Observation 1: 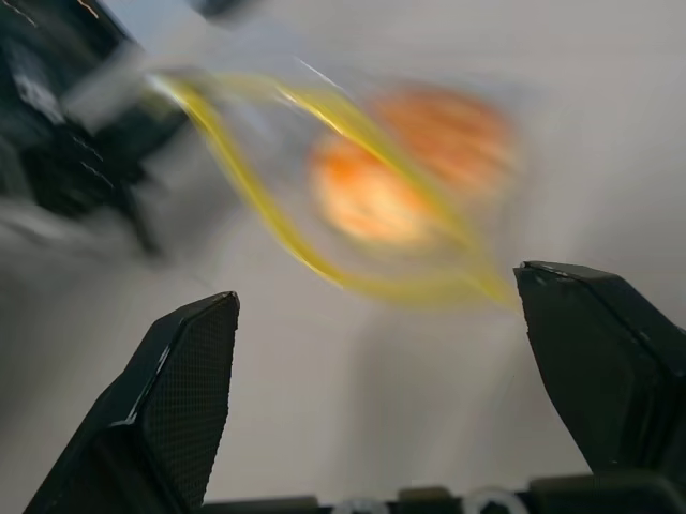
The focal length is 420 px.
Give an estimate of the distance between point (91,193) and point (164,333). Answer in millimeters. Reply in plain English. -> Roughly 190 millimeters in a straight line.
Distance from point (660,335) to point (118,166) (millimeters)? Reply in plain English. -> I'd say 244 millimeters.
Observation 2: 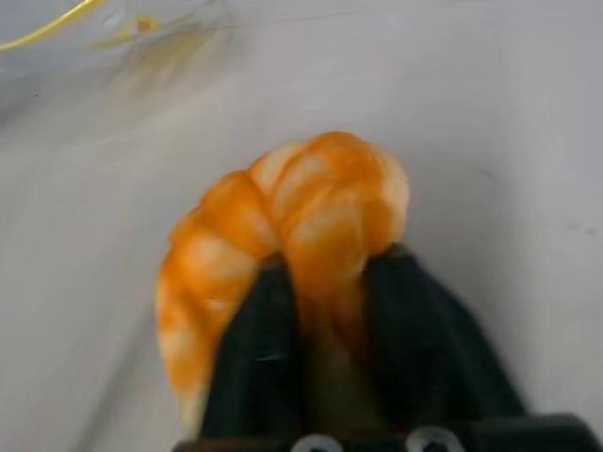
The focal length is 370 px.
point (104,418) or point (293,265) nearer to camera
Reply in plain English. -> Should be point (293,265).
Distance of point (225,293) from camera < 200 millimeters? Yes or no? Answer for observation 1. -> Yes
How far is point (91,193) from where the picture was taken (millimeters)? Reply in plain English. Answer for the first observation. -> Roughly 225 millimeters.
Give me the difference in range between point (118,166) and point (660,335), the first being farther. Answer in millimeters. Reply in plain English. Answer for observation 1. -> That's about 167 millimeters.
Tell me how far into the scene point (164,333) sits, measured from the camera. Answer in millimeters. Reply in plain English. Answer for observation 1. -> Maybe 72 millimeters.
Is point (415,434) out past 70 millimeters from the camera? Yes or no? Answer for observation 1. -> Yes
